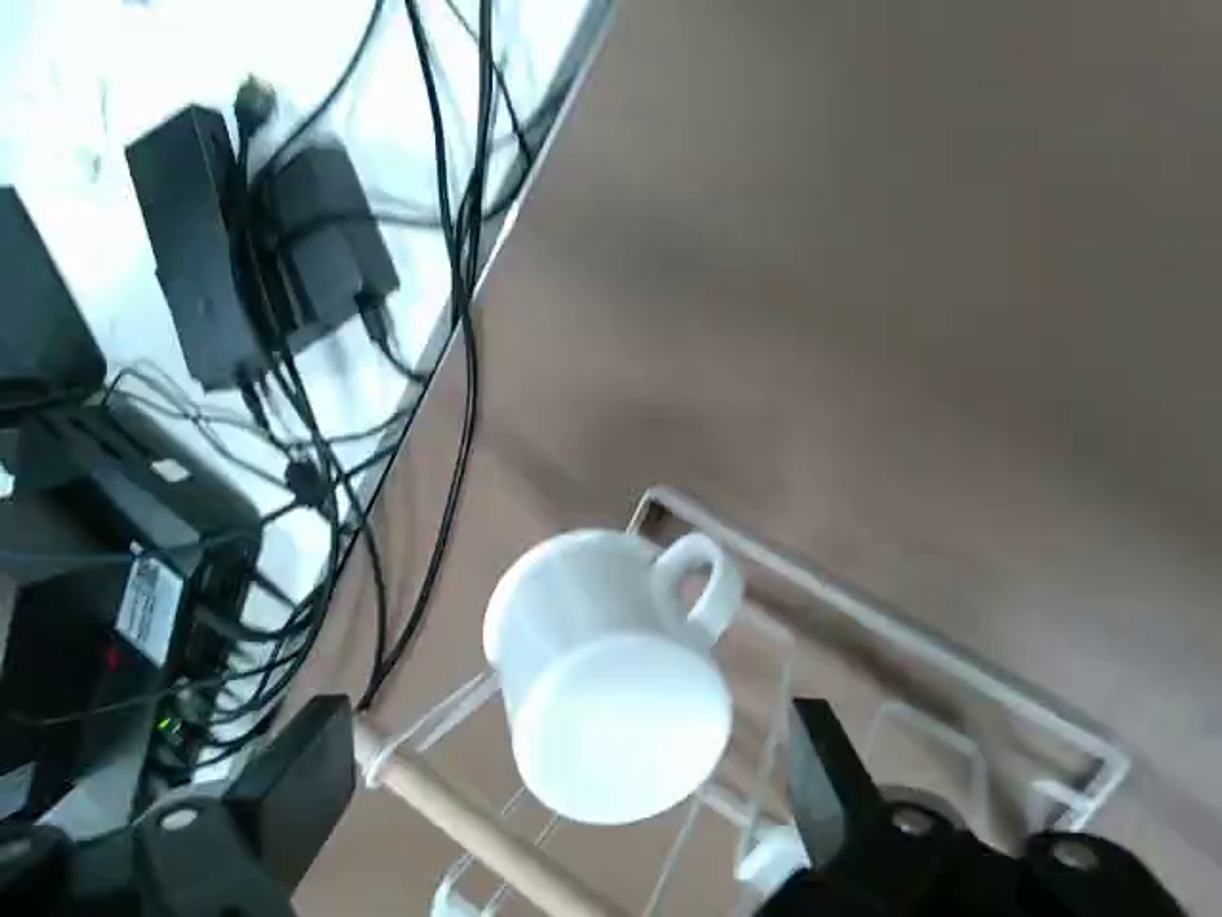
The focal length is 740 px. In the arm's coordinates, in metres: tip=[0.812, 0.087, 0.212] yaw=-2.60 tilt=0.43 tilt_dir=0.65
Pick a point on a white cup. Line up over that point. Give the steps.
White cup: at (608, 673)
Where the gripper would land: (732, 563)
Gap right in the picture ≈ -0.016 m
Gap up in the picture ≈ -0.016 m
Picture right, in the arm's axes = (cos(yaw), sin(yaw)) = (cos(-2.60), sin(-2.60)) = (-0.857, -0.516)
Picture up, in the arm's axes = (-sin(yaw), cos(yaw)) = (0.516, -0.857)
Move = gap right * picture right + gap up * picture up = -0.016 * (-0.857, -0.516) + (-0.016) * (0.516, -0.857) = (0.005, 0.022) m
Target = tip + move = (0.812, 0.087) + (0.005, 0.022) = (0.817, 0.109) m
Length of the move = sqrt(0.005^2 + 0.022^2) = 0.023 m
Lined up to begin with (within 0.02 m)? 0.023 >= 0.02, so no
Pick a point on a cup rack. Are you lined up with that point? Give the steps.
Cup rack: at (860, 652)
Where the gripper would land: (732, 563)
Gap right in the picture ≈ 0.032 m
Gap up in the picture ≈ -0.068 m
Picture right, in the arm's axes = (cos(yaw), sin(yaw)) = (cos(-2.60), sin(-2.60)) = (-0.857, -0.516)
Picture up, in the arm's axes = (-sin(yaw), cos(yaw)) = (0.516, -0.857)
Move = gap right * picture right + gap up * picture up = 0.032 * (-0.857, -0.516) + (-0.068) * (0.516, -0.857) = (-0.063, 0.042) m
Target = tip + move = (0.812, 0.087) + (-0.063, 0.042) = (0.749, 0.129) m
Length of the move = sqrt((-0.063)^2 + 0.042^2) = 0.076 m
Lined up (within 0.02 m)? 0.076 >= 0.02, so no
